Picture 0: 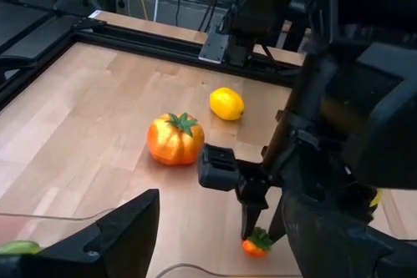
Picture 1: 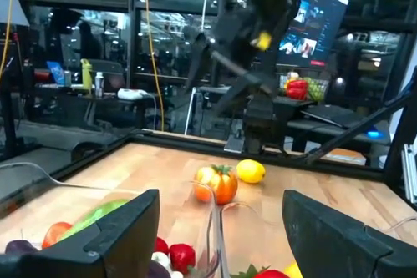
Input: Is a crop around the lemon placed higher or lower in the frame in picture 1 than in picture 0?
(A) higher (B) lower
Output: B
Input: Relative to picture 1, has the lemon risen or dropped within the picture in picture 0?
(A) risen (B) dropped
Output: A
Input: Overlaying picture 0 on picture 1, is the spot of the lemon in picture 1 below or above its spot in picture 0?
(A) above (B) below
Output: B
